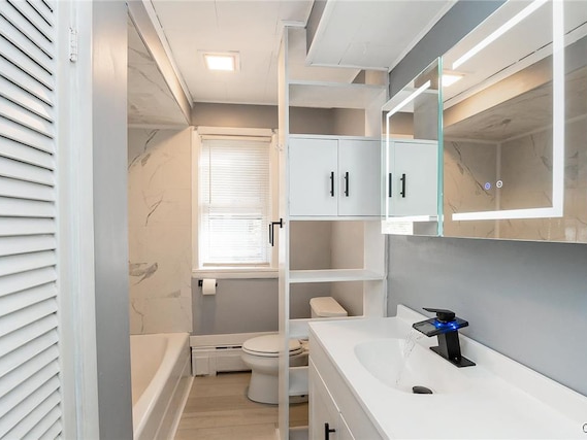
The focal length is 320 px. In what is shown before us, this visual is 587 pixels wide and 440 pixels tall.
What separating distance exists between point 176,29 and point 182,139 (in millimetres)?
1239

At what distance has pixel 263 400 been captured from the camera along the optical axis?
2535mm

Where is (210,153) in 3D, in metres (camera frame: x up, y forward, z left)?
(0.67, 3.18, 0.82)

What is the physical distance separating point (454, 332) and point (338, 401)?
0.50 meters

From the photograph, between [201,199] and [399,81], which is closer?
[399,81]

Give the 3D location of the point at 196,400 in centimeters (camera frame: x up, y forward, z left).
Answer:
(-147, 260, 79)

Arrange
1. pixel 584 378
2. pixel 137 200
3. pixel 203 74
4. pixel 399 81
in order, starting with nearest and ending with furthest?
pixel 584 378, pixel 399 81, pixel 203 74, pixel 137 200

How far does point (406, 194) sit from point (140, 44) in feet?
4.98

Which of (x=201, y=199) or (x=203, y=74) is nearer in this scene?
(x=203, y=74)

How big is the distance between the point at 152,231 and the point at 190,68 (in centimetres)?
149

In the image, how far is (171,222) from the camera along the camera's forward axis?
3.03 metres

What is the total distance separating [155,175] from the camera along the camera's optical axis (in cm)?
299

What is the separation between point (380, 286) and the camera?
1.97m

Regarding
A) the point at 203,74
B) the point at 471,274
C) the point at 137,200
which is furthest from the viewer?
the point at 137,200

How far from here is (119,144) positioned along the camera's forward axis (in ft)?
4.11

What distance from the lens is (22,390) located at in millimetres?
722

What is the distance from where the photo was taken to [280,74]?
6.63ft

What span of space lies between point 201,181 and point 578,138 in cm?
291

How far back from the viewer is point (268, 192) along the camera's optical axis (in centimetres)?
326

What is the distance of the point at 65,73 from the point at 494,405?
153 centimetres

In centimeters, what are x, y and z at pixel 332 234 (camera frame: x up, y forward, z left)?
(-15, 328, -40)

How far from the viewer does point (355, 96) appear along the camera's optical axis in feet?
6.70
